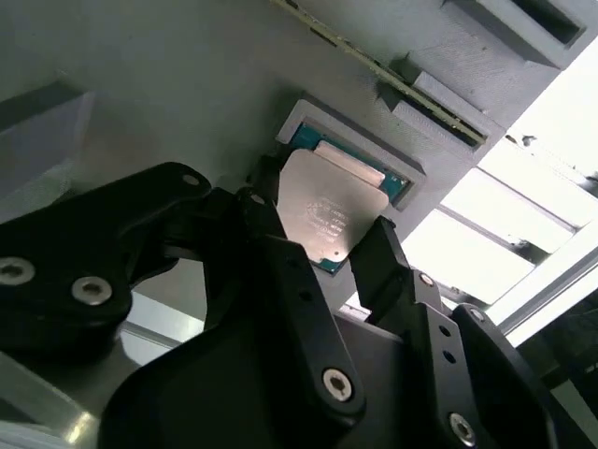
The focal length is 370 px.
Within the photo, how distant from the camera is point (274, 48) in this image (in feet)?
0.42

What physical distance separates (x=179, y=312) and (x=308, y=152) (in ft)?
0.42

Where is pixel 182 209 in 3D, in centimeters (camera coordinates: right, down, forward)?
(-3.1, -0.4, 9.9)

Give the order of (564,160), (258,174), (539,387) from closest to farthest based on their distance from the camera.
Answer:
(539,387)
(258,174)
(564,160)

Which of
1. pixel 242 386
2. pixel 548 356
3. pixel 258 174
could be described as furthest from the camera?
pixel 548 356

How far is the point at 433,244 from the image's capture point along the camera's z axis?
178mm

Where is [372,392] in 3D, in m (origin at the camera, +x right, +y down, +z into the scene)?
(0.015, 0.033, 0.072)

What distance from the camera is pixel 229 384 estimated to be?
6.2 centimetres

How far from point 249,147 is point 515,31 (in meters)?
0.10

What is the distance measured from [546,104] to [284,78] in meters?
0.10

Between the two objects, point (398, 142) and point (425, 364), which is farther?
point (398, 142)

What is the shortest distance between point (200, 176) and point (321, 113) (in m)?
0.05

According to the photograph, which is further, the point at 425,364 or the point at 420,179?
the point at 420,179

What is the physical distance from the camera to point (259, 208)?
0.11 m

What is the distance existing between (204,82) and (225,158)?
0.099 feet

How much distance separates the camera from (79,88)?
14.0 centimetres

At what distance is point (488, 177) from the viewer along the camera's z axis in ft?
0.52

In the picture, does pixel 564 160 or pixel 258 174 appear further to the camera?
pixel 564 160

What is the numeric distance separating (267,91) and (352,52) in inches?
1.69

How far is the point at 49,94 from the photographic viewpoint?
12.9cm

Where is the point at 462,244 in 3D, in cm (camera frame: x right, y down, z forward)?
(7.9, 1.1, 17.8)

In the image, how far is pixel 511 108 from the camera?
136 mm

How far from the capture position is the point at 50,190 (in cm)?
16.5
